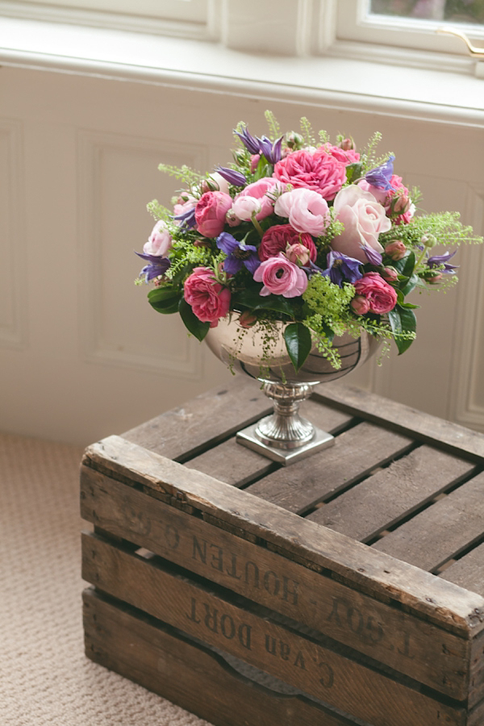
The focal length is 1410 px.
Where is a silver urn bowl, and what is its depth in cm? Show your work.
Pixel: (284, 382)
Edge pixels: (235, 313), (321, 448)
Span in pixels = √((321 − 235)² + (448 − 313)²) = 160 px
Real span ≈ 17.2 cm
Depth = focal length × real span / span in pixels = 1410 × 17.2 / 160 = 151.6 cm
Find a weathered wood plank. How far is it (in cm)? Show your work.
Pixel: (278, 583)
Edge pixels: (81, 490), (465, 677)
Span in pixels = √((465 − 81)² + (677 − 490)²) = 427 px
Real span ≈ 43.8 cm
Depth = focal length × real span / span in pixels = 1410 × 43.8 / 427 = 144.6 cm
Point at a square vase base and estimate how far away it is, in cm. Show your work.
Pixel: (284, 453)
Edge pixels: (237, 442), (331, 445)
Span in pixels = √((331 − 237)² + (445 − 442)²) = 94 px
Real span ≈ 10.6 cm
Depth = focal length × real span / span in pixels = 1410 × 10.6 / 94 = 159.0 cm
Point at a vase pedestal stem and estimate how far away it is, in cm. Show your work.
Pixel: (285, 426)
Edge pixels: (281, 463), (289, 383)
Span in pixels = √((289 − 281)² + (463 − 383)²) = 80 px
Real span ≈ 9.1 cm
Depth = focal length × real span / span in pixels = 1410 × 9.1 / 80 = 160.4 cm
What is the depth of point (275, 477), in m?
1.55
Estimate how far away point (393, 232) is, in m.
1.47
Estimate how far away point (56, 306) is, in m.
2.06
